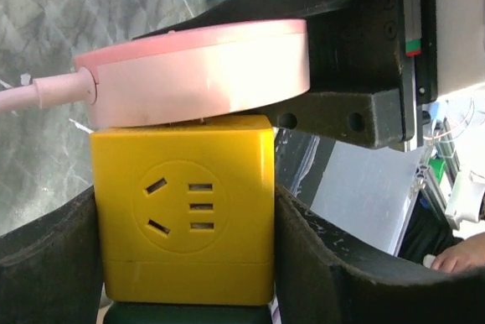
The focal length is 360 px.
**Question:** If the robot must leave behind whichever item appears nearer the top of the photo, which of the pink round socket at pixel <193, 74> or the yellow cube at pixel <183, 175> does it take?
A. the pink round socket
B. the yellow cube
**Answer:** B

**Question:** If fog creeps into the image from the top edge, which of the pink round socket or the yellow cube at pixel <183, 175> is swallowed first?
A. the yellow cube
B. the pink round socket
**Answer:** B

